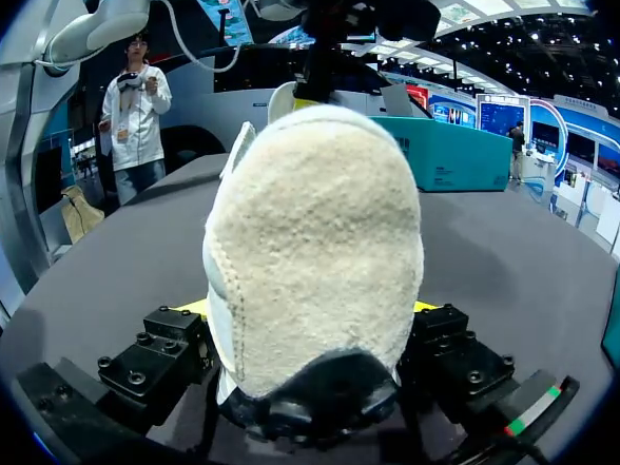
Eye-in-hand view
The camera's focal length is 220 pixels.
Of the point at (380, 93) and the sneaker located at (312, 238), which is a longer way from the camera?
the point at (380, 93)
What is the direct line distance between the sneaker located at (312, 238) and the point at (249, 293)? (Unit: centimetres)
2.1 cm
Estimate the camera's range to the point at (451, 53). (Unit: centimetres)
319.8 cm
What depth does the camera see the point at (457, 229) at? (Unit: centimetres)
25.3 cm
Is the point at (384, 128) nearer the camera than the point at (165, 316), or is it the reverse?
the point at (165, 316)
Between the point at (384, 128) and the point at (457, 229), how far is it? (Unit: centimetres)
37.3 cm
